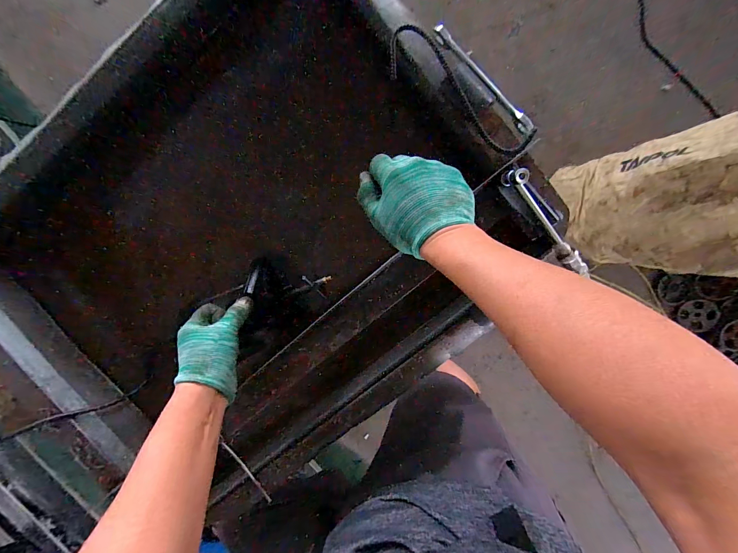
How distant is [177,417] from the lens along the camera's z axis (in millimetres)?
327

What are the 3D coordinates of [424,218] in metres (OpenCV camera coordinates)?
(0.056, -0.059, 0.323)

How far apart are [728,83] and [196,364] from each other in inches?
70.33

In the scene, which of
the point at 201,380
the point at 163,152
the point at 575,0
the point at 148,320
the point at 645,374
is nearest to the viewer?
the point at 645,374

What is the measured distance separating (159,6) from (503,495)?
2.421 feet

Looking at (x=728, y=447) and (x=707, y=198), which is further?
(x=707, y=198)

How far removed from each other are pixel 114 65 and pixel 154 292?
36.8 cm

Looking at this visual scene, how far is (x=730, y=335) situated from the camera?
1.054 metres

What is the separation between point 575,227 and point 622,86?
1.617ft

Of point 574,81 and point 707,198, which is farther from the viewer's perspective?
point 574,81

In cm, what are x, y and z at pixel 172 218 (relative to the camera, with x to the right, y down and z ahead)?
(-35.4, -10.4, 57.4)

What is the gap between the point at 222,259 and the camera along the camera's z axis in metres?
0.602

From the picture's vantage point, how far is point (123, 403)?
21.39 inches

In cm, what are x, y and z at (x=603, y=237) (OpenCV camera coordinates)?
(66.8, -11.2, 90.7)

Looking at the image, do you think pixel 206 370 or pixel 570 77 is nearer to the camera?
pixel 206 370

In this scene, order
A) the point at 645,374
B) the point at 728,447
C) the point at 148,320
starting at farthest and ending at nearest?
the point at 148,320 > the point at 645,374 > the point at 728,447

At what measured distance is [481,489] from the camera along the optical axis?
385 mm

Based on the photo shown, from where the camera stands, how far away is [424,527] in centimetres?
34.3

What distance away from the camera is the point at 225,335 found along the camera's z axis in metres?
0.390

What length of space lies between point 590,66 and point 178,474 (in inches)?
57.88

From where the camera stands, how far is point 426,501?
1.238 ft

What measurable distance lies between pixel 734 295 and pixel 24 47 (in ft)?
8.680

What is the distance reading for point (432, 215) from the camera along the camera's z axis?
321mm
